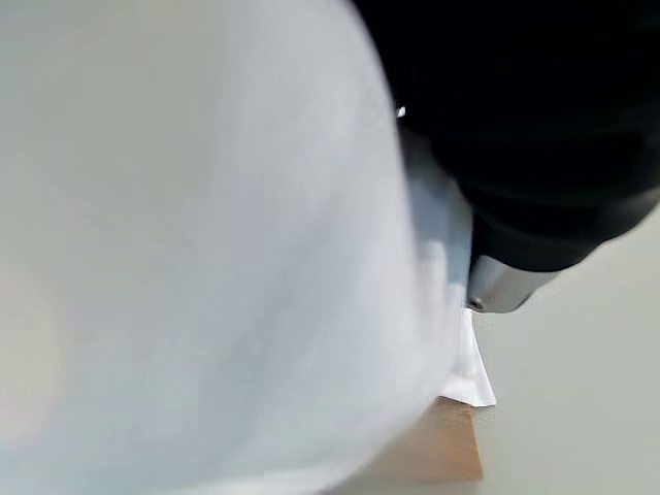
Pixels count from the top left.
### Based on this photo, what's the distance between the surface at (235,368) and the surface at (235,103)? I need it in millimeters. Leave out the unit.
55

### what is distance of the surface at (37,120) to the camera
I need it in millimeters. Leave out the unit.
58

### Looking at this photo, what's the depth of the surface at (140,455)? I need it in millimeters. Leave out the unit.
71

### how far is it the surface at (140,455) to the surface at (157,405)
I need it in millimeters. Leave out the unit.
12

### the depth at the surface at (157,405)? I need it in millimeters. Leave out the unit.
70

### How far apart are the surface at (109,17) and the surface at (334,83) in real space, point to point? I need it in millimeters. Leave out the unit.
41

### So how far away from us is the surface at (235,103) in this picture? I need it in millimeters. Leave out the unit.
61

